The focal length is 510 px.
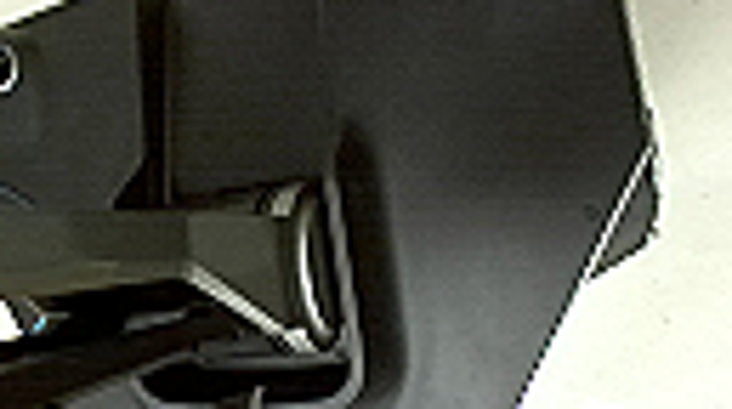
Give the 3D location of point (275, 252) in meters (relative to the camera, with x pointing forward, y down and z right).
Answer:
(0.320, 0.030, -0.057)

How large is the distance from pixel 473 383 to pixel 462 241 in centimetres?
10.4

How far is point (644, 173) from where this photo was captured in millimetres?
383

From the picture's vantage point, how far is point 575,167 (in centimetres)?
38.0

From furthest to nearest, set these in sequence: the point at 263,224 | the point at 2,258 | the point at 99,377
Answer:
the point at 263,224 → the point at 99,377 → the point at 2,258

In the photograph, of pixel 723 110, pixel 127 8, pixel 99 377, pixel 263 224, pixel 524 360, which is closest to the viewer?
pixel 99 377

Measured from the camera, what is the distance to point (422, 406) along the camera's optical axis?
0.382 meters

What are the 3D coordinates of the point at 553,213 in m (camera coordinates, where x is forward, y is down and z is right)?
(0.379, 0.006, 0.137)

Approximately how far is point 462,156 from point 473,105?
41 mm

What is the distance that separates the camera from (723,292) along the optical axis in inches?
24.16

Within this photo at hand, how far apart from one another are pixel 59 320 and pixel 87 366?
60mm

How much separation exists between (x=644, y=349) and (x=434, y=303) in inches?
15.47

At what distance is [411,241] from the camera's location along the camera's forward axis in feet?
1.292

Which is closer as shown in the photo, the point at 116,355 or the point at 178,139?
the point at 116,355

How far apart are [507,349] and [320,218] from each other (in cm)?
16.5

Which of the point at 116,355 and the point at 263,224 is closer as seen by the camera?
the point at 116,355

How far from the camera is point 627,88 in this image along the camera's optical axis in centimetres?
37.5

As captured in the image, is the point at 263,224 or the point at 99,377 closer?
the point at 99,377

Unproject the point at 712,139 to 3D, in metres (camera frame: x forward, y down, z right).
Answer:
(0.609, -0.076, 0.403)

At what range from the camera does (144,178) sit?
1.600 feet

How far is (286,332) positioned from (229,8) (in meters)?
0.350

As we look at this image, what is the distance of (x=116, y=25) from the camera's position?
509mm

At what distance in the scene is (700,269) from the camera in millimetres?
618
